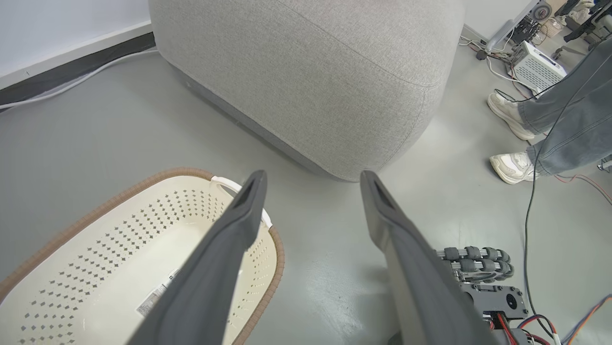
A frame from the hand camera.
Q: Which object, the spot at pixel x=231, y=61 or the spot at pixel x=85, y=37, has more distance to the camera?
A: The spot at pixel x=85, y=37
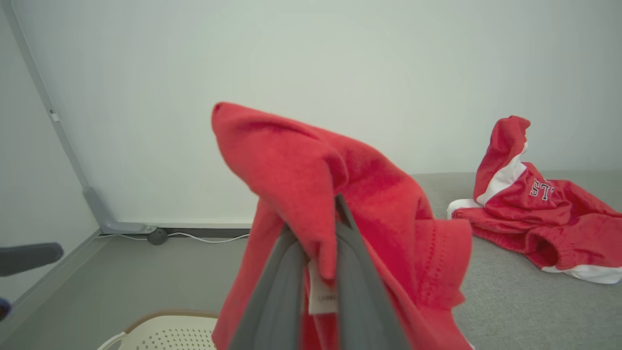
Q: Which object, the spot at pixel x=365, y=88 or the spot at pixel x=120, y=213, has more distance to the camera?
A: The spot at pixel x=120, y=213
